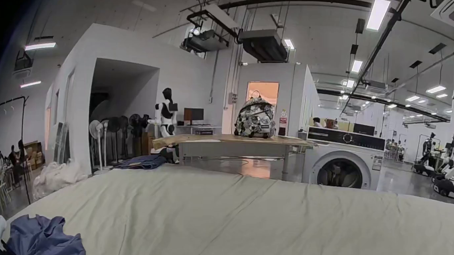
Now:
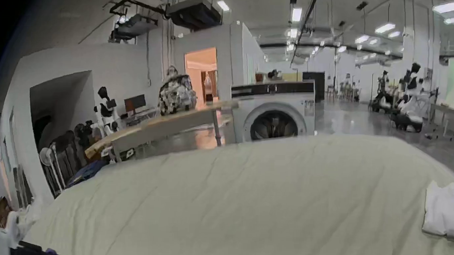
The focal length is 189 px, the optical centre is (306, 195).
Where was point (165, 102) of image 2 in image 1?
[244, 124]
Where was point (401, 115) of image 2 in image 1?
[445, 181]
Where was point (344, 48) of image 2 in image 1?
[394, 105]
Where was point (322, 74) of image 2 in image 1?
[372, 128]
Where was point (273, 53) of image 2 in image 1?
[327, 100]
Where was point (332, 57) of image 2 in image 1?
[381, 112]
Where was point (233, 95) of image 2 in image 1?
[310, 135]
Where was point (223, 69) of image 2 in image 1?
[282, 105]
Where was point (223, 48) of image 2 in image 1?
[286, 85]
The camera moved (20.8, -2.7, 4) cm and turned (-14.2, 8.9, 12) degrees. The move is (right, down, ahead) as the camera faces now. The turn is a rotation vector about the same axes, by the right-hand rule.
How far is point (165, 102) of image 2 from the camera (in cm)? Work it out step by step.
Match in image 1: (244, 124)
Lens distortion: too large to triangulate
Depth by eye ≈ 91.2 cm
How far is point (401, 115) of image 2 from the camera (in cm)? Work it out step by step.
Match in image 1: (445, 181)
Lens distortion: too large to triangulate
Depth by eye ≈ 343.7 cm
